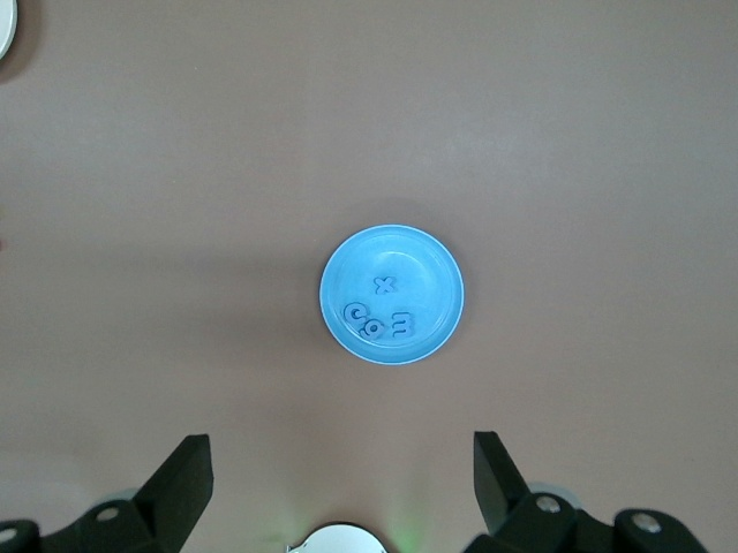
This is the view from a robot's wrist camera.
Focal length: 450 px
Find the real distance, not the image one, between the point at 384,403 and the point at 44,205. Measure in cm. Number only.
57.4

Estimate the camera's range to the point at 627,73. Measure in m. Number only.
0.565

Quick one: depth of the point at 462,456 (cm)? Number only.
67.8

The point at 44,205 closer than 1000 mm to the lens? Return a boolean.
true

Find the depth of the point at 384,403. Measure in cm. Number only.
66.8

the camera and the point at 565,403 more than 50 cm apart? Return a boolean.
true

